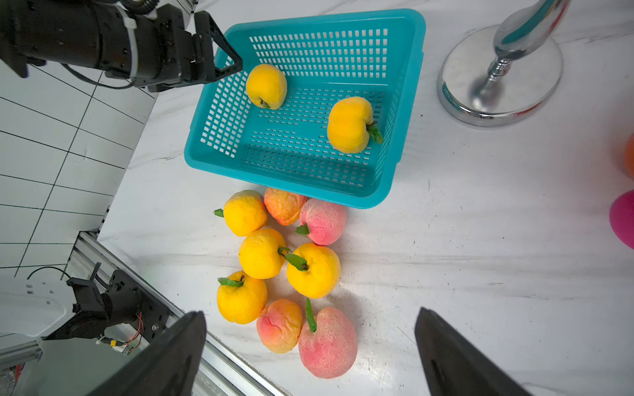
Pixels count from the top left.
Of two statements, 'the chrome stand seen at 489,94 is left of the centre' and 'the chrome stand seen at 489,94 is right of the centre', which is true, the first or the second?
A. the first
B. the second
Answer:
B
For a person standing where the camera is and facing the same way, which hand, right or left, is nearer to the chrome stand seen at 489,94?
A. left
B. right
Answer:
B
